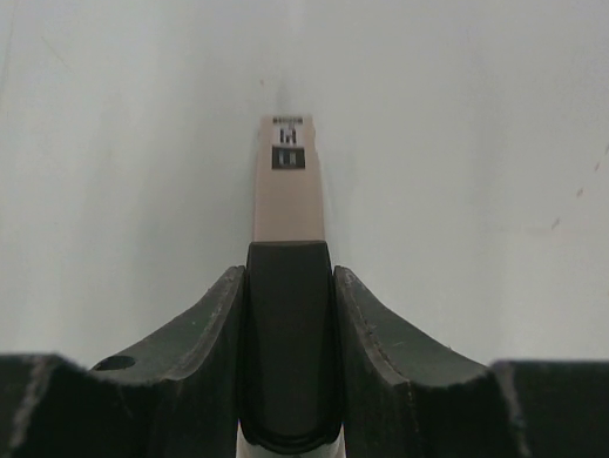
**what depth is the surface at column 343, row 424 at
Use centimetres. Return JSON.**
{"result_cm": 13.5}

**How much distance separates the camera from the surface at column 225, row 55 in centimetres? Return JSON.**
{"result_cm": 25.2}

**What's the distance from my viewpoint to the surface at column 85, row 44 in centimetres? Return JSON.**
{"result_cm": 26.3}

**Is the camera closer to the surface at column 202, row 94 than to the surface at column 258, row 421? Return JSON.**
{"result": false}

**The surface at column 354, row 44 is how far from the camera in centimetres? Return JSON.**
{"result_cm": 24.5}

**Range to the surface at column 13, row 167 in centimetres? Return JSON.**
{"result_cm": 25.0}

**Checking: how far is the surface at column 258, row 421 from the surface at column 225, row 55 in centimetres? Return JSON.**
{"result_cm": 19.6}

